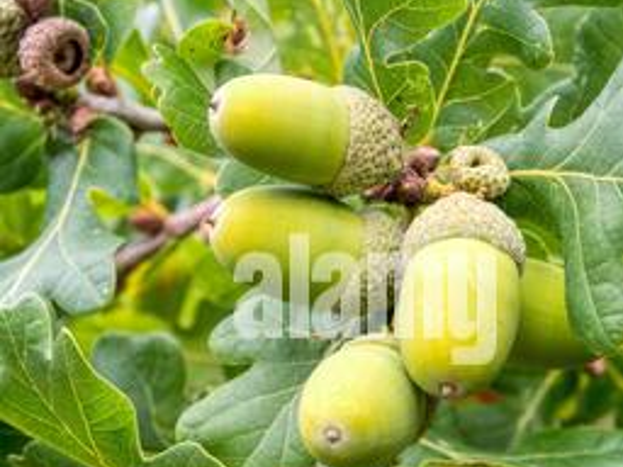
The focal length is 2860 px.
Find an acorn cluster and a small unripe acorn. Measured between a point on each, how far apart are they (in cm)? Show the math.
Acorn cluster: pixel (385, 256), depth ≈ 42.6 cm
Small unripe acorn: pixel (458, 295), depth ≈ 40.1 cm
Difference in the image plane ≈ 1.2 cm
Depth difference = 42.6 - 40.1 = 2.5 cm
Total distance = sqrt(difference in the image plane^2 + depth difference^2) = sqrt(1.2^2 + 2.5^2) = 2.8 cm
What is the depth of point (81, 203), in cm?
47.8
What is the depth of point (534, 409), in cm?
53.7
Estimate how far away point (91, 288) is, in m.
0.46
